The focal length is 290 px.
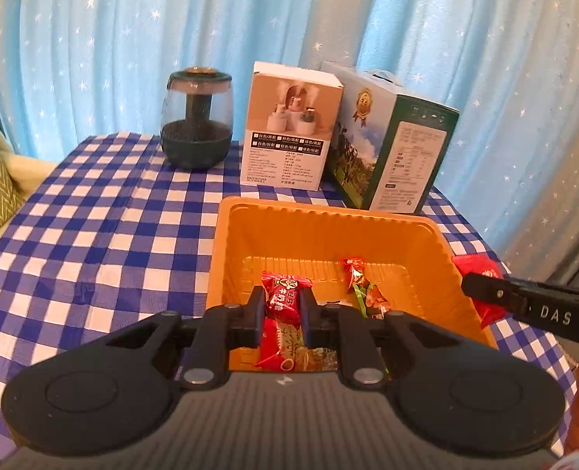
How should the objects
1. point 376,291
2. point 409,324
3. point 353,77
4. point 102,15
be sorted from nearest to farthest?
point 409,324 → point 376,291 → point 353,77 → point 102,15

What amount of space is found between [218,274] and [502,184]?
89.8cm

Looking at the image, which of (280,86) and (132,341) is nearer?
(132,341)

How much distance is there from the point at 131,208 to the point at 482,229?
0.998 meters

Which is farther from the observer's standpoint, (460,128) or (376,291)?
(460,128)

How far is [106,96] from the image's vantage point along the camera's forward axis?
2.236 feet

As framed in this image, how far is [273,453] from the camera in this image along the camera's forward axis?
0.040 meters

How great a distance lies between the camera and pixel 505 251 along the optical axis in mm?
1000

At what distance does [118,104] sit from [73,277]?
0.678m

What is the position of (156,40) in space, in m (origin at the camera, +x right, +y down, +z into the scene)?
(-0.345, -0.505, 0.569)

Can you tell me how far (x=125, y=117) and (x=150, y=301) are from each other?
71.5cm

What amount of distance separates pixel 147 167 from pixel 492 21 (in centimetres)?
91.3

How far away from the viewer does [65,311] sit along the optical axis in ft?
0.748

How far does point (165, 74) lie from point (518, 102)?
99.4 cm

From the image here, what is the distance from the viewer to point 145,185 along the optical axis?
416 millimetres

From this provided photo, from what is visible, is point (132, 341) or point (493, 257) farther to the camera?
point (493, 257)

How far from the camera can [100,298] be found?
25.3 centimetres

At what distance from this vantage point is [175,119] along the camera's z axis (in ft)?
1.400

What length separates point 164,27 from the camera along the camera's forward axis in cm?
54.7

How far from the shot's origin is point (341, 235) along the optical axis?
0.344 metres

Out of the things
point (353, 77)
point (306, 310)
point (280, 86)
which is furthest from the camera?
point (353, 77)

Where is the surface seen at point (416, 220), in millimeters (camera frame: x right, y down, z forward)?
(166, -18, 353)

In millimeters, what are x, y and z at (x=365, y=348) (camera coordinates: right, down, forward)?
(21, 31, 73)
